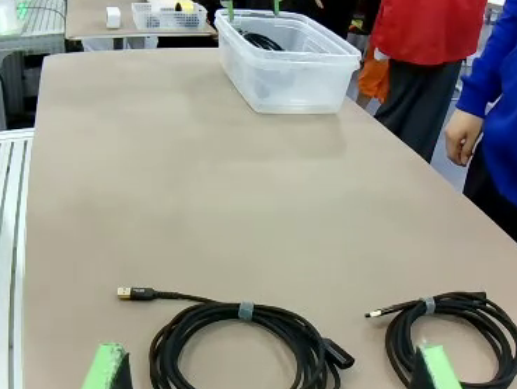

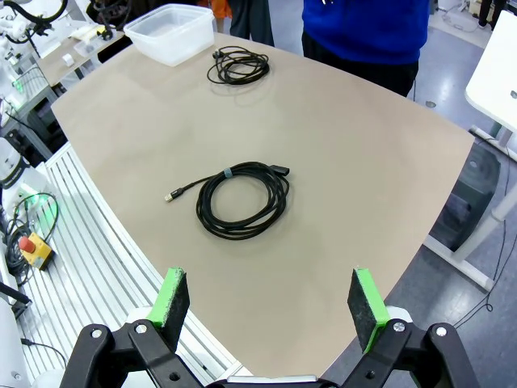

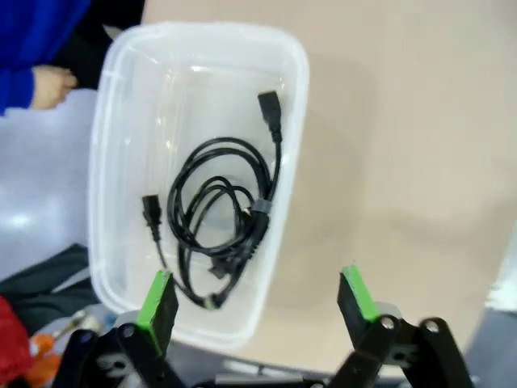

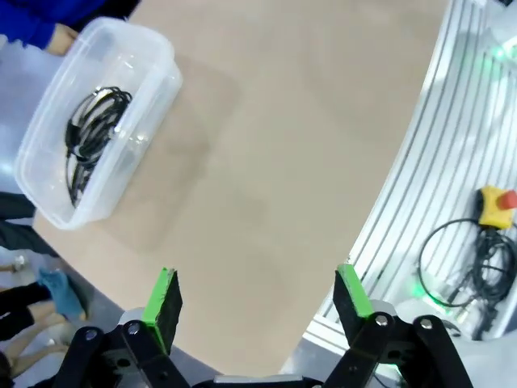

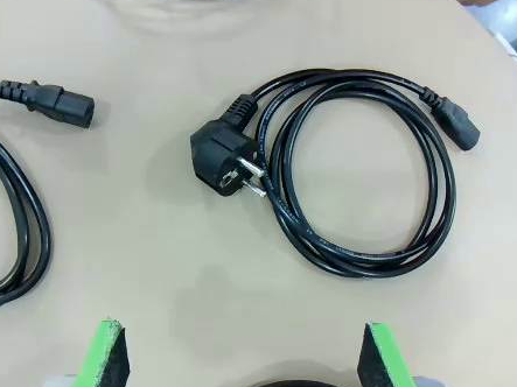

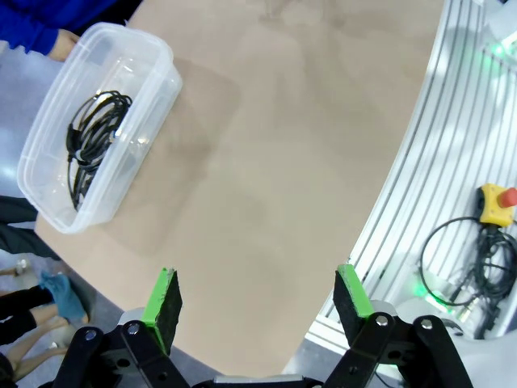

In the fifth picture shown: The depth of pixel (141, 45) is 26.3 cm.
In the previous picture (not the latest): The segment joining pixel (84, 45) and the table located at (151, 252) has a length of 14.4 cm.
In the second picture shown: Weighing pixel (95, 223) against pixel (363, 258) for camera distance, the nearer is pixel (363, 258).
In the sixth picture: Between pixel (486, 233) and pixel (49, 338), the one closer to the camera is pixel (486, 233).
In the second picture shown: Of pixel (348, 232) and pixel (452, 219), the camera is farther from pixel (452, 219).
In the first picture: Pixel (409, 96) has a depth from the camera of 197.7 cm.
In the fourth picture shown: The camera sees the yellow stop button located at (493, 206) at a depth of 45.4 cm.
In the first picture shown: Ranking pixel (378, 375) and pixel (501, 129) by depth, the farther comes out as pixel (501, 129).
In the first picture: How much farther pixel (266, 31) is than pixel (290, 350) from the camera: 67.1 cm.
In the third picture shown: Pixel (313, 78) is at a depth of 33.8 cm.
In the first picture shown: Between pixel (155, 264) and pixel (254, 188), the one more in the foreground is pixel (155, 264).
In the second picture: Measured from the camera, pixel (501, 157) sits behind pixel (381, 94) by 87.0 cm.
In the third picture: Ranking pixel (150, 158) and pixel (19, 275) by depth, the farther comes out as pixel (19, 275).
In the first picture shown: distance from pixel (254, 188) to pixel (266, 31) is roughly 56.9 cm
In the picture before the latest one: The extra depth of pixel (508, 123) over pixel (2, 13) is 8.3 cm.
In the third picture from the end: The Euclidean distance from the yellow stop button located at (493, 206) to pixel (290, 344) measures 47.7 cm.
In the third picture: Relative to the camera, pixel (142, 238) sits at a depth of 39.4 cm.
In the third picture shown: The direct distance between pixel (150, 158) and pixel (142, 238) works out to 11.3 cm.
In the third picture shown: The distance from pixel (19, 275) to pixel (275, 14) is 140.5 cm.
